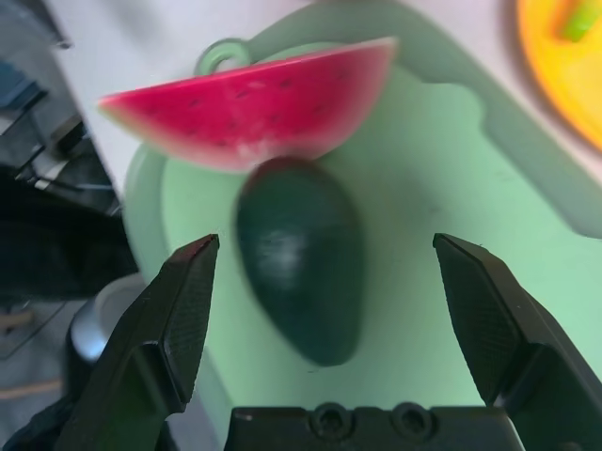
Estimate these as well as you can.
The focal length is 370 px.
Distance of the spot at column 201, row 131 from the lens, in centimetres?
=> 18.4
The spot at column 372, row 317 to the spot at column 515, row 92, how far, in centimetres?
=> 11.7
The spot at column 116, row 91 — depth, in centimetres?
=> 24.7
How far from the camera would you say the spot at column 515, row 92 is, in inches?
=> 6.3
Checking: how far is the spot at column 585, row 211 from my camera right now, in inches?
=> 5.6
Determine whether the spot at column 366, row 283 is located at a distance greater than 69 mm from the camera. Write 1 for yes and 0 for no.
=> 1
